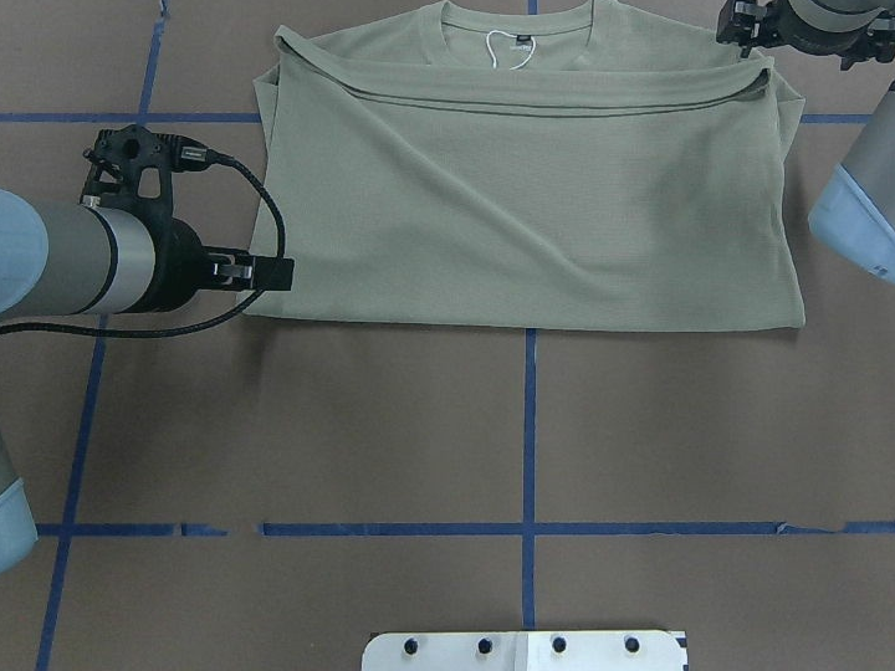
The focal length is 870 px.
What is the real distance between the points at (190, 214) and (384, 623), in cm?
42.6
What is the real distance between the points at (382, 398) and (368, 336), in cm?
6.0
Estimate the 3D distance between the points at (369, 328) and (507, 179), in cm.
19.7
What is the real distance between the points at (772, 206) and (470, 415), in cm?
34.5
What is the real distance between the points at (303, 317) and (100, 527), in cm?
24.6
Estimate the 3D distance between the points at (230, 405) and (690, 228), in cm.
45.5
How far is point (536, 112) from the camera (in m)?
0.89
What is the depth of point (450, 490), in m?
0.77
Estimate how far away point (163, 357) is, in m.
0.81
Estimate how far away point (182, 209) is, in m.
0.86
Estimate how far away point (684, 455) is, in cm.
78.5
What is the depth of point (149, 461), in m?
0.77
